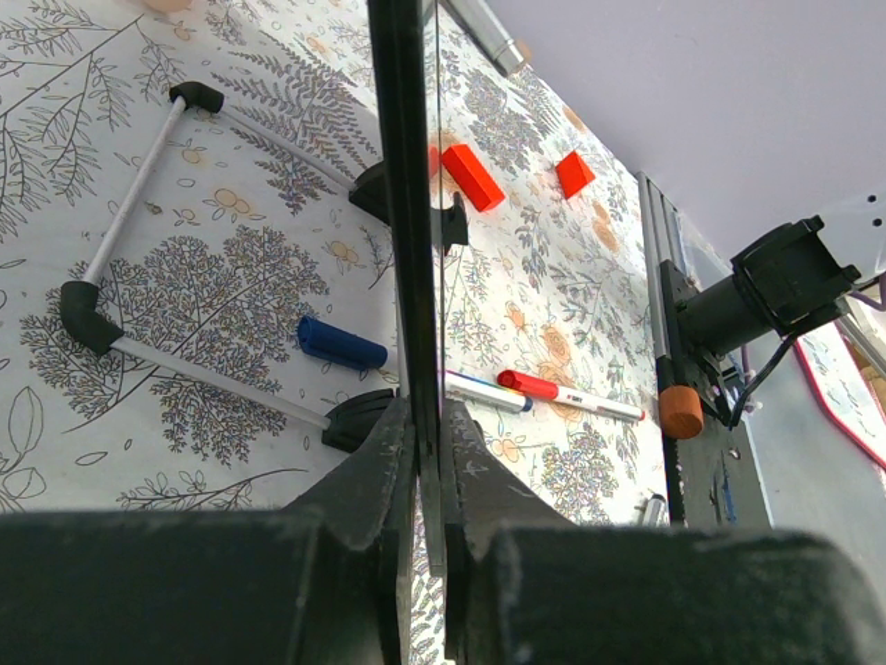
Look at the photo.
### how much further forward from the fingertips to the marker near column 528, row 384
Only counting the approach direction, the marker near column 528, row 384 is forward of the fingertip plane by 5 inches.

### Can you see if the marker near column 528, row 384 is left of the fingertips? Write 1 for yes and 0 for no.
0

